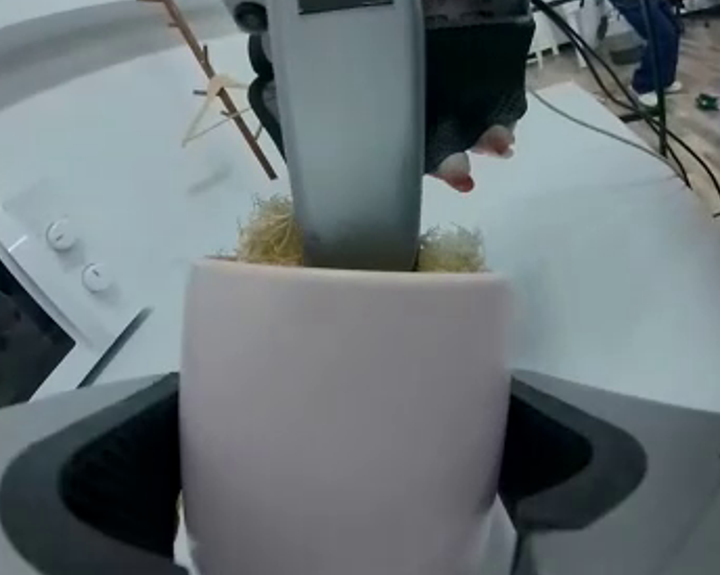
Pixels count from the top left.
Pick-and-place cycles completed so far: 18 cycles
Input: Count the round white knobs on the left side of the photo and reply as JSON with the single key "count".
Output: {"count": 2}
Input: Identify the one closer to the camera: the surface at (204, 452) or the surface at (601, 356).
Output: the surface at (204, 452)
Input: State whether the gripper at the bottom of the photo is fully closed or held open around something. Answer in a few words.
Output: Held open around something
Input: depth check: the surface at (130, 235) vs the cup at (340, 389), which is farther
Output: the surface at (130, 235)
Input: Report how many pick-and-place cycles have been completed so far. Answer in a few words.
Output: 18 cycles
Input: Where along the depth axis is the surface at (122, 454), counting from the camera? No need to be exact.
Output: 70 millimeters
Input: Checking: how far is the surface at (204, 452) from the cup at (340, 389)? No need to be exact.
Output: 47 millimeters
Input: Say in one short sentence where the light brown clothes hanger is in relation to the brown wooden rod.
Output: The hanger is next to the wooden rod.
